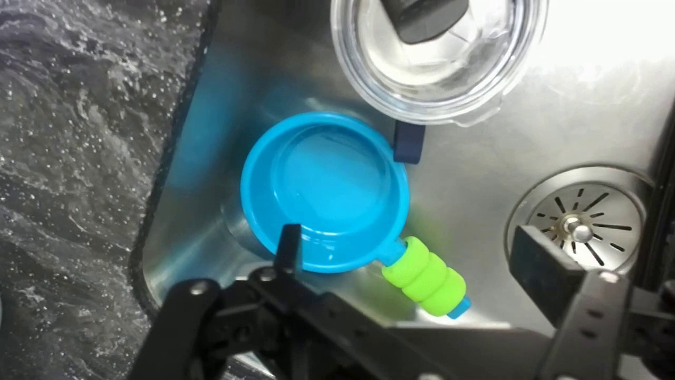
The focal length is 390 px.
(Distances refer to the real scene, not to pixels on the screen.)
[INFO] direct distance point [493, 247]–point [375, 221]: 10 centimetres.
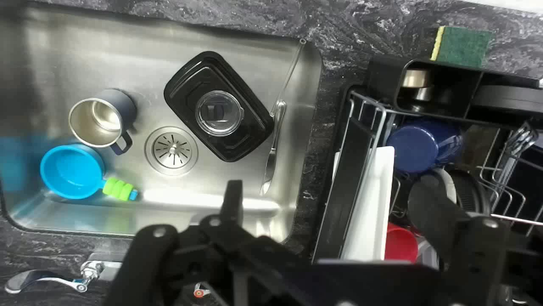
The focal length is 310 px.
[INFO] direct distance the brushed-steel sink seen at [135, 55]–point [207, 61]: 15 centimetres.
